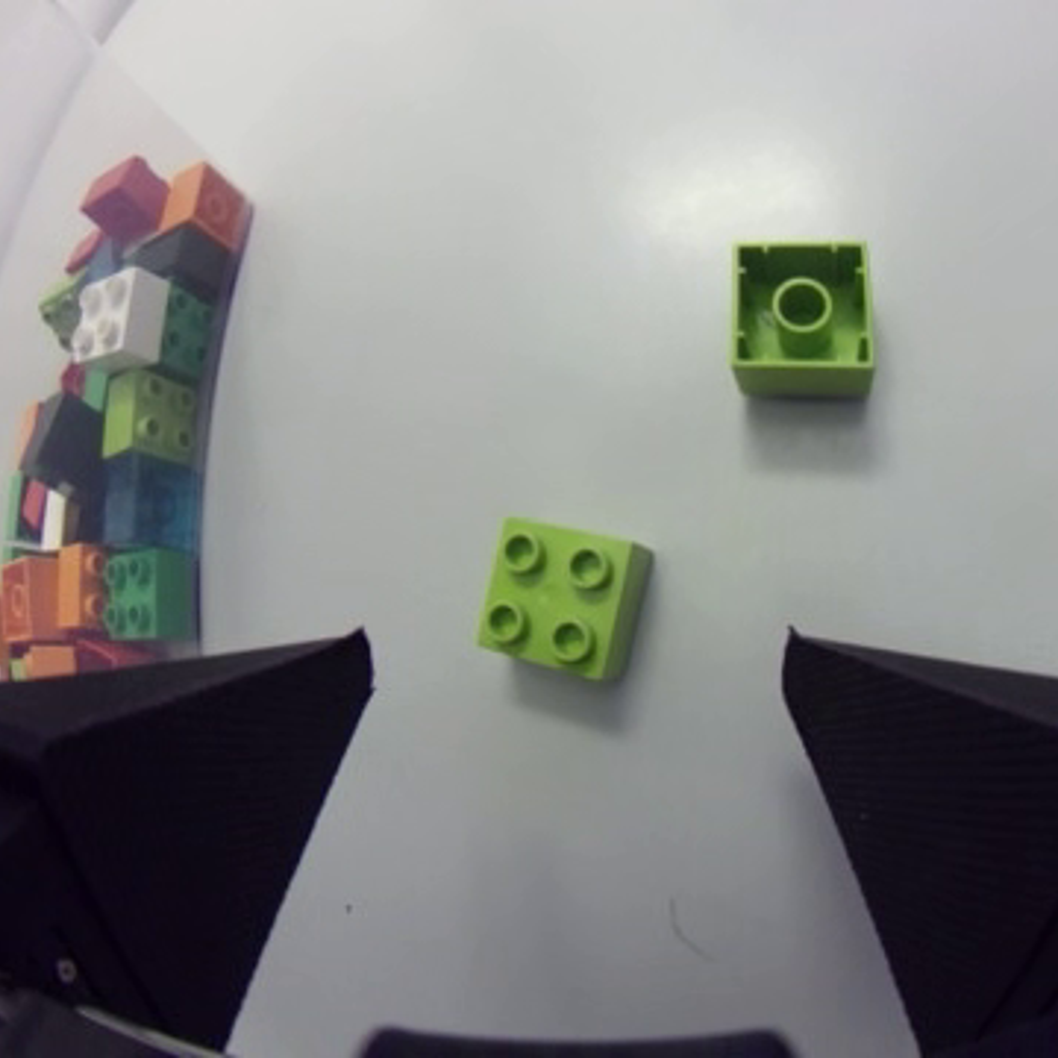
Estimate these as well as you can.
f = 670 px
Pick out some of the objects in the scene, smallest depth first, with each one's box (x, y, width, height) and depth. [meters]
- orange toy brick: [0, 555, 62, 89]; 0.143 m
- orange toy brick: [24, 644, 55, 35]; 0.143 m
- lime green toy brick: [476, 517, 176, 165]; 0.147 m
- lime green toy brick: [732, 244, 144, 153]; 0.151 m
- lime green toy brick: [38, 276, 44, 71]; 0.156 m
- white toy brick: [41, 488, 35, 65]; 0.157 m
- orange toy brick: [56, 544, 50, 88]; 0.161 m
- red toy brick: [73, 638, 83, 35]; 0.162 m
- red toy brick: [82, 156, 86, 88]; 0.180 m
- white toy brick: [71, 267, 99, 106]; 0.182 m
- lime green toy brick: [103, 547, 94, 94]; 0.189 m
- blue translucent toy brick: [103, 453, 97, 100]; 0.194 m
- lime green toy brick: [103, 370, 94, 94]; 0.195 m
- lime green toy brick: [159, 285, 53, 97]; 0.214 m
- orange toy brick: [159, 162, 88, 88]; 0.216 m

